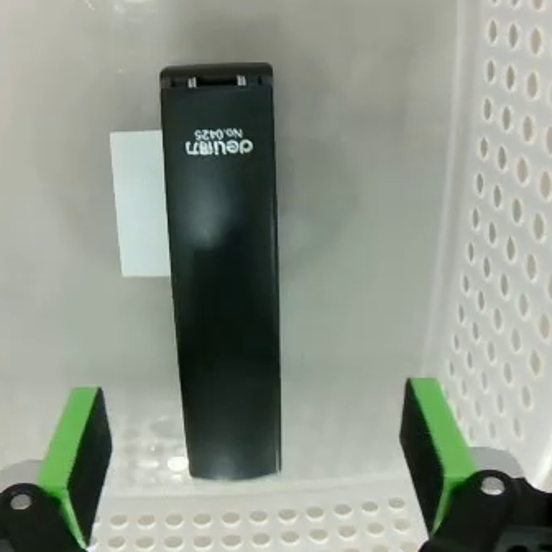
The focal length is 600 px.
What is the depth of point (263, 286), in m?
0.153
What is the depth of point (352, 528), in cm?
22.2
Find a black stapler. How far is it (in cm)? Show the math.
Position in the image: (222, 286)
Opposite edges: (171, 274), (277, 270)
Size in the image = sqrt((277 - 171)^2 + (274 - 270)^2) = 106 px
Real size ≈ 2.7 cm
Depth = focal length * real size / size in the image = 600 * 2.7 / 106 = 15.3 cm
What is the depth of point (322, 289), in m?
0.203
